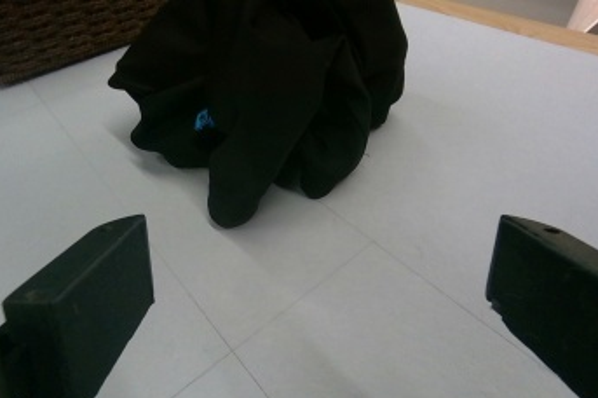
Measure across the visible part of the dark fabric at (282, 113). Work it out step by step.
True size ≈ 16.7 cm
Edge pixels: (142, 113), (387, 113)
Size in the image = 387 − 142 = 245 px
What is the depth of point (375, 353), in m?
0.17
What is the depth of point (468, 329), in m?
0.17
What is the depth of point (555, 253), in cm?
7.5
